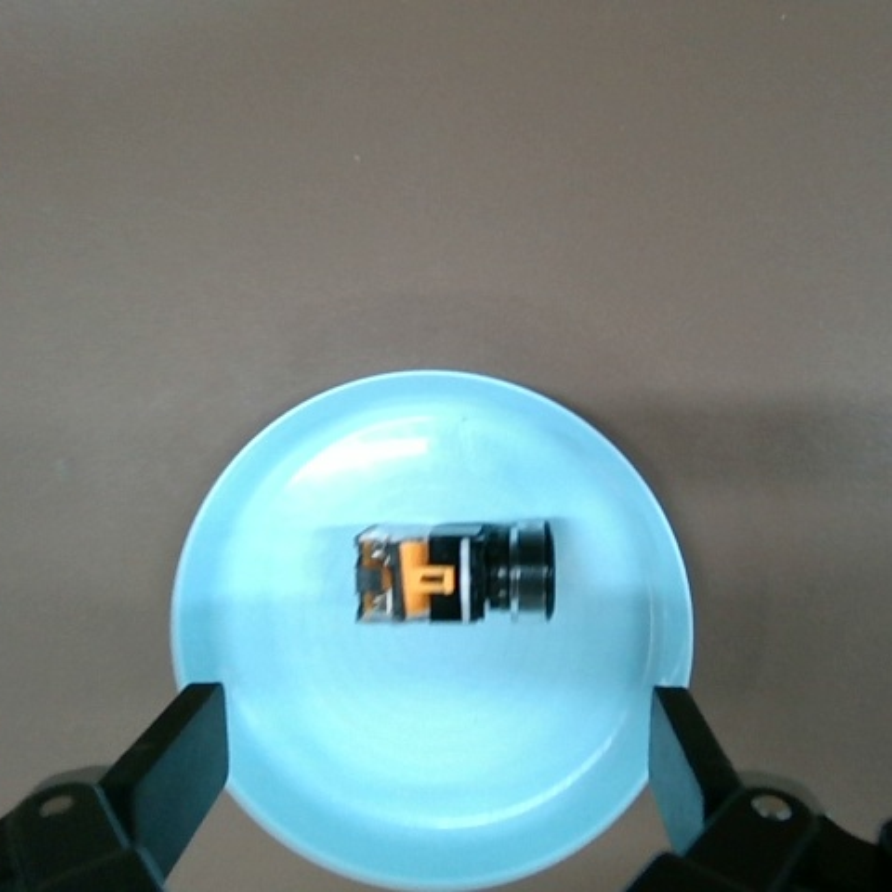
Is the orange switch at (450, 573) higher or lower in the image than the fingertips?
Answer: The orange switch at (450, 573) is higher in the image.
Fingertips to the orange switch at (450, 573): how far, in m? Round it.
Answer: Around 0.08 m to the orange switch at (450, 573).
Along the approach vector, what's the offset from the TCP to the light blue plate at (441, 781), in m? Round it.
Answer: The light blue plate at (441, 781) is 0.10 m ahead.
